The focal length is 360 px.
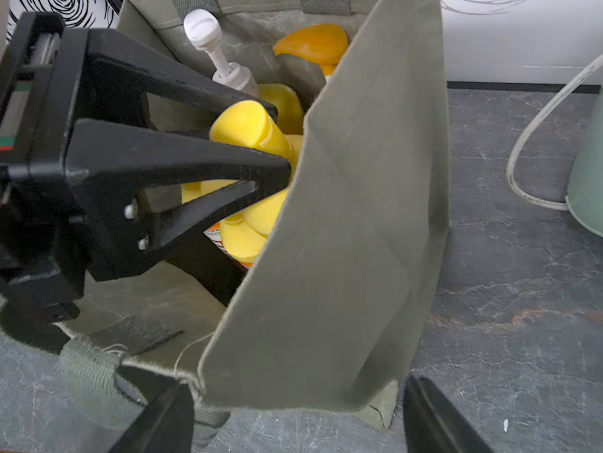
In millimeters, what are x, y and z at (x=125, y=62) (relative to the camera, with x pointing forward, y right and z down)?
(132, -68, -60)

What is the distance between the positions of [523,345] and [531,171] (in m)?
0.188

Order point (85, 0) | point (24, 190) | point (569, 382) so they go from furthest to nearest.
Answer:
1. point (85, 0)
2. point (569, 382)
3. point (24, 190)

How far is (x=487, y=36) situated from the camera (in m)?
0.477

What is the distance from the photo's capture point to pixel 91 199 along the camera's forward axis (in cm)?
10.8

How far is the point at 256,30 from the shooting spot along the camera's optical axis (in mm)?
248

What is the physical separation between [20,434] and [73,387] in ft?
1.470

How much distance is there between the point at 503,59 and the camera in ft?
1.608

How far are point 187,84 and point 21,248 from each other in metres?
0.080

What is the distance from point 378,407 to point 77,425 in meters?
0.371

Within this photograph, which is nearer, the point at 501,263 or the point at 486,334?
the point at 486,334

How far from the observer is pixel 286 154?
153 millimetres

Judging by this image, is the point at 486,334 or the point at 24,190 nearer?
the point at 24,190

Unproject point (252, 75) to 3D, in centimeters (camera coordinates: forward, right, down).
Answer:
(26.6, -3.8, -11.0)

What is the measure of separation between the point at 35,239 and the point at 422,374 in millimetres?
334

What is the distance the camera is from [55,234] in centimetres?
11.3

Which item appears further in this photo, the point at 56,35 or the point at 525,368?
the point at 525,368

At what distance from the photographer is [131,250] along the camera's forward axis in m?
0.136

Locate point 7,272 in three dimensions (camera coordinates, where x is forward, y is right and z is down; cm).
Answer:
(10.9, -9.0, 1.3)

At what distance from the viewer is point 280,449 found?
36.1 cm

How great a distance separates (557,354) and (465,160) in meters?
0.222

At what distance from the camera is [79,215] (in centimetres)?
11.6

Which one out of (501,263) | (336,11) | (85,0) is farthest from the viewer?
(85,0)
